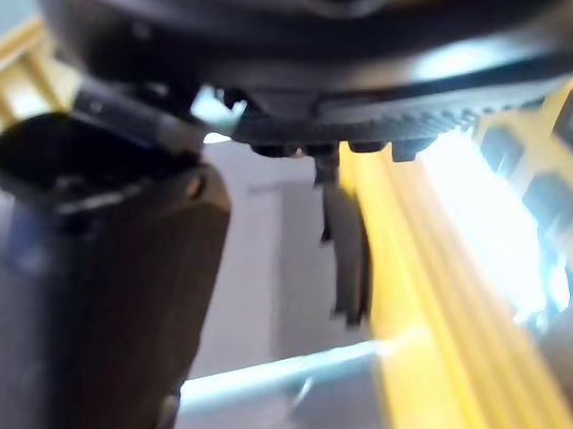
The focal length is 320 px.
Which is the more distant of the spot at pixel (519, 373) and the spot at pixel (223, 24)? Answer in JSON.
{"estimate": "spot at pixel (519, 373)"}
How far into the scene is the spot at pixel (90, 323), counting from the camera? Give it in cm. Roughly is fine. Answer in JSON.
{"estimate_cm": 5}
What's the camera's distance to the spot at pixel (142, 109)? Give it in cm. Roughly is fine. Answer in JSON.
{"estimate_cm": 6}
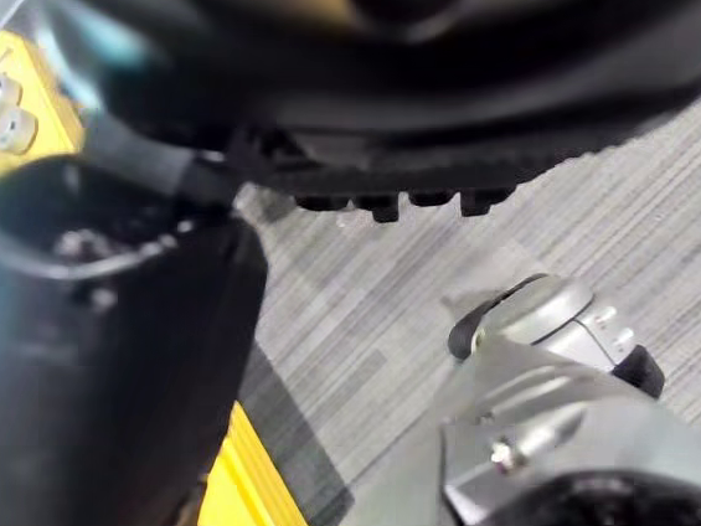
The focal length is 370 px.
Which is the more distant of the spot at pixel (444, 191) and the spot at pixel (521, 264)? Answer in JSON.
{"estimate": "spot at pixel (521, 264)"}
How far into the scene is the spot at pixel (464, 481), counting from the camera? Give it in cm. Roughly is fine. Answer in JSON.
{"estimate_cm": 8}
What's the camera's distance to the spot at pixel (666, 258)? Give it in cm. Roughly is fine. Answer in JSON.
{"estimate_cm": 51}
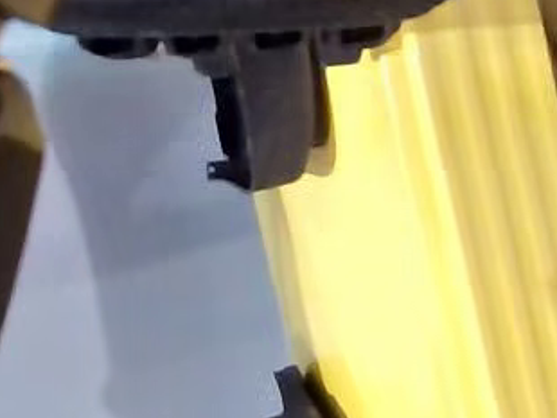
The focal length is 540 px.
Which is the more distant of the spot at pixel (335, 248) and the spot at pixel (61, 22)? Answer in JSON.
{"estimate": "spot at pixel (335, 248)"}
How far into the scene is the spot at pixel (272, 139), counting from the camera? Give it in cm. Roughly is fine. Answer in JSON.
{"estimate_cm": 22}
What's the camera's distance to the spot at pixel (164, 18)? Give it in cm. Roughly is fine. Answer in JSON.
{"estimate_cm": 6}
